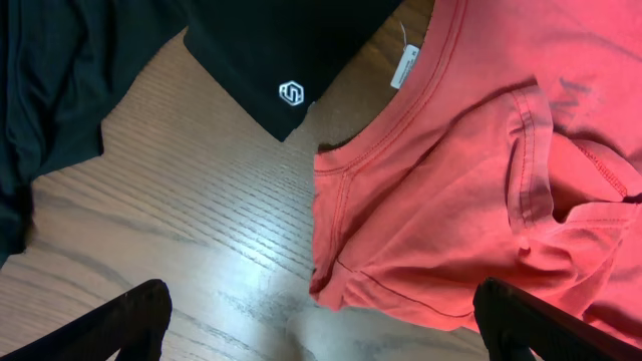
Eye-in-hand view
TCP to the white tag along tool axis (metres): 0.19
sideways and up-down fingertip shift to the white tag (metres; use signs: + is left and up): (-0.07, +0.05)
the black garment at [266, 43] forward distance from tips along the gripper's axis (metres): 0.18
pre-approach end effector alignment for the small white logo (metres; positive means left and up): (+0.02, +0.03)
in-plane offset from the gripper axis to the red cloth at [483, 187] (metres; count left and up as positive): (-0.12, -0.04)
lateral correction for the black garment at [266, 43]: left
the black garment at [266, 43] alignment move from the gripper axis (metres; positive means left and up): (+0.04, +0.06)
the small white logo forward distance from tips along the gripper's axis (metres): 0.17
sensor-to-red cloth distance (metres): 0.25
